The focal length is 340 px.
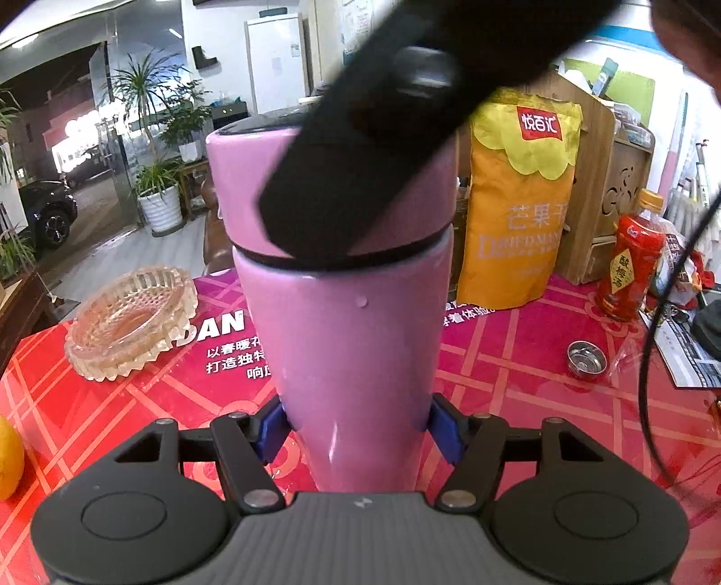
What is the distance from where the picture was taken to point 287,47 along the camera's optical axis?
6.658 ft

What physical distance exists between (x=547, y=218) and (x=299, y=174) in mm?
330

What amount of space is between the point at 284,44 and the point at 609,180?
9.330 ft

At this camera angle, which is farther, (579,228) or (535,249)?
(579,228)

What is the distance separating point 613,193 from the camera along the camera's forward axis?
0.316 metres

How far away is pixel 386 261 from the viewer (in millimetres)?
70

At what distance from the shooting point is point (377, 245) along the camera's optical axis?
0.066 m

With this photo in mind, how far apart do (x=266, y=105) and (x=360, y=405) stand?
3022 mm

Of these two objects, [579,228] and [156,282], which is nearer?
[579,228]

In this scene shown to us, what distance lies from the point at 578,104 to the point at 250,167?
0.392 m

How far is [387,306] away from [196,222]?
3.054 metres

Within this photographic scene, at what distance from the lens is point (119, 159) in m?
2.411

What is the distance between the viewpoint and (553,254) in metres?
0.338

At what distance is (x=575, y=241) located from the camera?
368 mm

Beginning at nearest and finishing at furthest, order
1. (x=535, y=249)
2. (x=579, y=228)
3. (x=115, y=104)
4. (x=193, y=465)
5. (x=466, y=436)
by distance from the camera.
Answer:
(x=466, y=436) < (x=193, y=465) < (x=535, y=249) < (x=579, y=228) < (x=115, y=104)

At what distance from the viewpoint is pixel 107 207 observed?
2.694 metres

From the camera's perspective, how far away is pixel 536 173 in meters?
0.270

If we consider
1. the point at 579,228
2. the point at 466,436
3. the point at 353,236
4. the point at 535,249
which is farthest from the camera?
the point at 579,228

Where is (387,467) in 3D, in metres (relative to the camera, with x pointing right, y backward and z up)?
(0.010, -0.121, -0.057)

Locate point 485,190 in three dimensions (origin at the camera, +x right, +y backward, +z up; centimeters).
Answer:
(11.3, -27.7, 11.8)

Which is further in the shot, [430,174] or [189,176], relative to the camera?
[189,176]

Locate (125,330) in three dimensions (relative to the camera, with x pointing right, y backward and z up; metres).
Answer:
(-0.299, -0.353, -0.015)

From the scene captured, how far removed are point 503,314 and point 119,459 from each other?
14.53 inches
